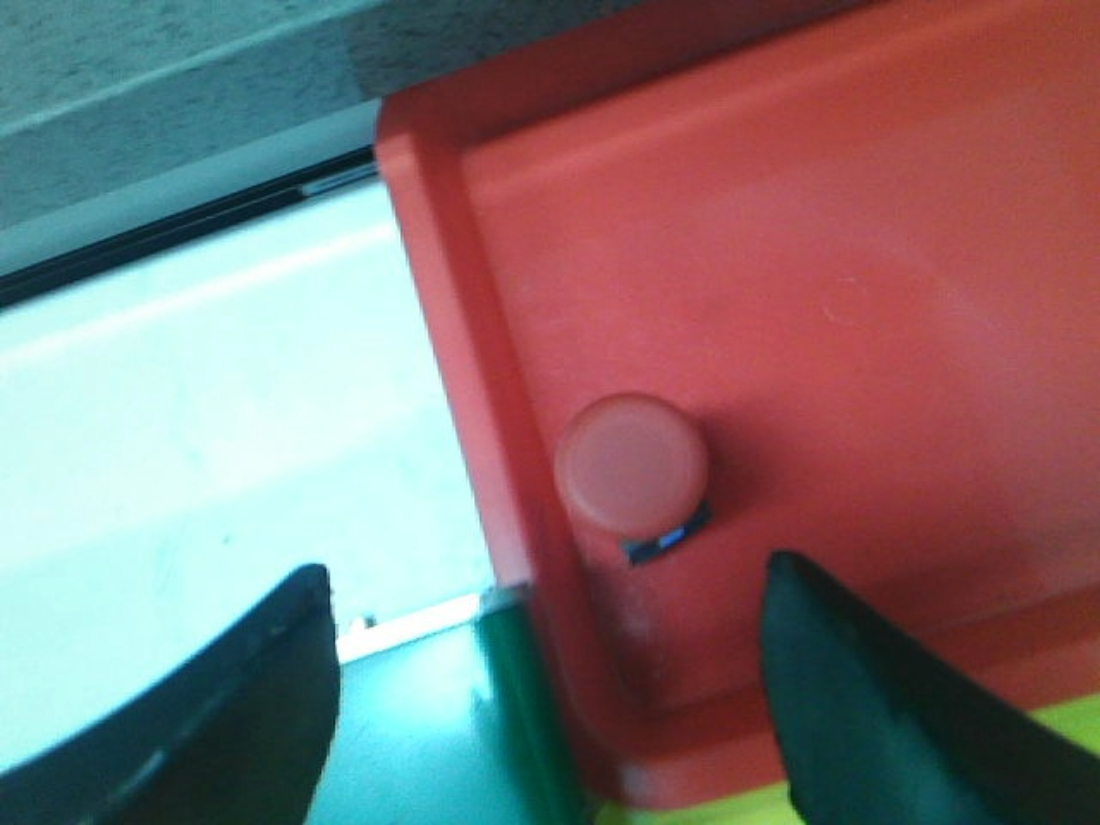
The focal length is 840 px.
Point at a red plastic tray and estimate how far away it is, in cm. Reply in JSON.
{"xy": [818, 236], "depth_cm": 29.3}
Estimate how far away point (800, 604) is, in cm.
10.0
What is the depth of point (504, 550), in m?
0.254
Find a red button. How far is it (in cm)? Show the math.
Pixel: (631, 454)
Edge pixels: (556, 466), (707, 466)
Apparent size = 707 - 556 = 151 px
Actual size ≈ 3.7 cm
Depth = focal length × actual size / apparent size = 840 × 3.7 / 151 = 20.6 cm
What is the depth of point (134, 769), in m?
0.069
